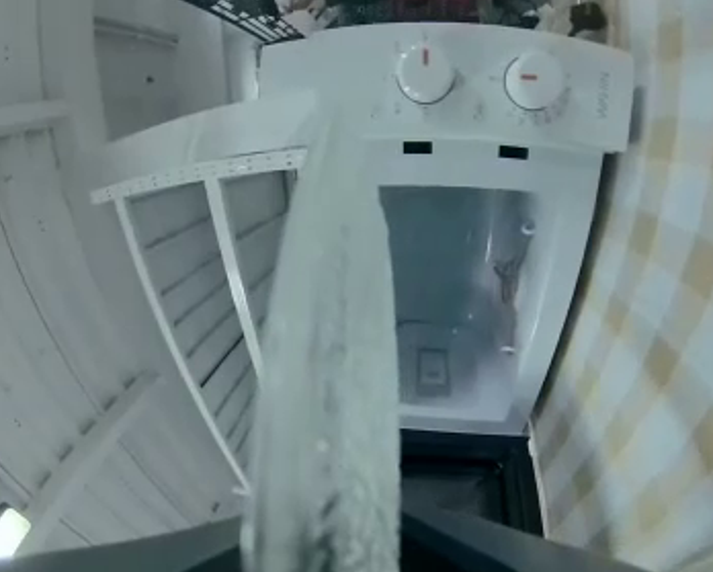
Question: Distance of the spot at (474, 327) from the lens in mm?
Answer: 556 mm

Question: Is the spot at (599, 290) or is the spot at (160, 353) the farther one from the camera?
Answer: the spot at (160, 353)

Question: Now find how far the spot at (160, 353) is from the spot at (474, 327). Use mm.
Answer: 2423 mm

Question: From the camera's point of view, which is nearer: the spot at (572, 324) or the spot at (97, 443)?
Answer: the spot at (572, 324)

